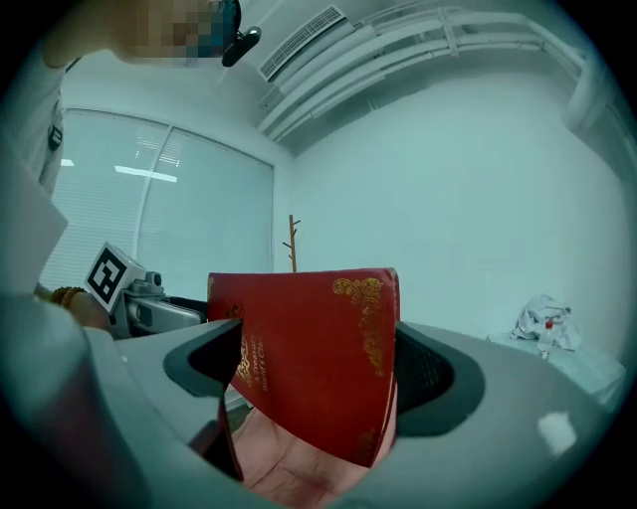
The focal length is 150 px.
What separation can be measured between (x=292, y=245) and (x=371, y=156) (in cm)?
100.1

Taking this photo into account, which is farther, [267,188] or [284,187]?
[284,187]

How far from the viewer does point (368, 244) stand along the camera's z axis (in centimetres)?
106.5

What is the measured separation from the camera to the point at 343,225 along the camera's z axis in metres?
1.210

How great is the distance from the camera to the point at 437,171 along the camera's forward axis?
2.482ft

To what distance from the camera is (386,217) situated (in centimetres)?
98.8

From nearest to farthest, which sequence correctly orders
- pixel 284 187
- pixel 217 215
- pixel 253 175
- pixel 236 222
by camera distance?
pixel 217 215 < pixel 236 222 < pixel 253 175 < pixel 284 187

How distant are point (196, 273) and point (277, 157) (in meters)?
1.422

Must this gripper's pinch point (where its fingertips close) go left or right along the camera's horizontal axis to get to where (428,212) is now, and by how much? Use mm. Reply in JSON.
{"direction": "right", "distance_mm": 708}

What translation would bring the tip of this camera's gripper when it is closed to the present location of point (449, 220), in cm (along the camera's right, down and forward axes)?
(80.0, -24.2, 61.8)

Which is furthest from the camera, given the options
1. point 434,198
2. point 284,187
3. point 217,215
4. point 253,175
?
point 284,187

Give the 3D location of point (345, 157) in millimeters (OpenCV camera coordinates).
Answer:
(260, -853, 1221)

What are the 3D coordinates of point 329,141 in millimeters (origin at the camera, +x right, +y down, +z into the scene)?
(132, -1135, 1347)

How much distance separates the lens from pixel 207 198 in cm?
97.1

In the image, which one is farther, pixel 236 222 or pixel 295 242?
pixel 295 242

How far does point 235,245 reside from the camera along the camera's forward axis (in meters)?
1.133

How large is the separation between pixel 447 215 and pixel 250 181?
1.569 metres

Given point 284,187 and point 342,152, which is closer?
point 342,152

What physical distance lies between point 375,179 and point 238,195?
3.723 ft

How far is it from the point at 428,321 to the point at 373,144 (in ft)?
4.502

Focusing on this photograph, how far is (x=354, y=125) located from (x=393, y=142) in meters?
0.476

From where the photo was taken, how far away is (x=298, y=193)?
5.253ft

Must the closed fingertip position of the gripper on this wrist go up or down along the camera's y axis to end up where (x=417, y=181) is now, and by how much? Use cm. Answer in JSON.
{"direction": "up", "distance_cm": 52.4}

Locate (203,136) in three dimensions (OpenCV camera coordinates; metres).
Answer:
(-0.952, -0.966, 0.895)

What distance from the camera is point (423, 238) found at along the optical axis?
0.828 metres

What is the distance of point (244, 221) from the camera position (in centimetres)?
120.8

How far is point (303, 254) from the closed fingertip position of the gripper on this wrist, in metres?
1.399
